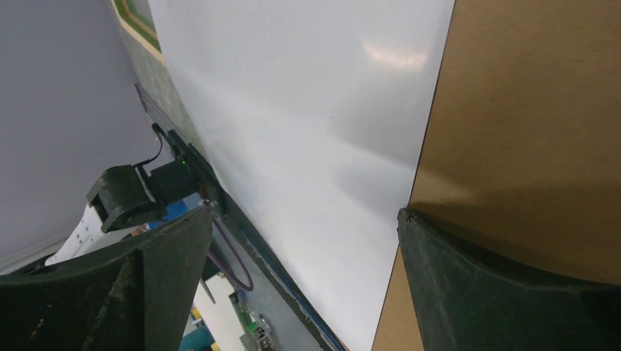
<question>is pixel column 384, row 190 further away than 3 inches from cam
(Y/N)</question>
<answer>Y</answer>
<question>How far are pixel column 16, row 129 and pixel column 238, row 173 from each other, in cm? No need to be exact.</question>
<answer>53 centimeters</answer>
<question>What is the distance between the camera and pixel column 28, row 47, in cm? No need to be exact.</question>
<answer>54 centimeters</answer>
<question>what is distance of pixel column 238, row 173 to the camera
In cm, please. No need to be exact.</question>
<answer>35 centimeters</answer>
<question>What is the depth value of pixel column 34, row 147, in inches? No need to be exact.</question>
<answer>24 inches</answer>
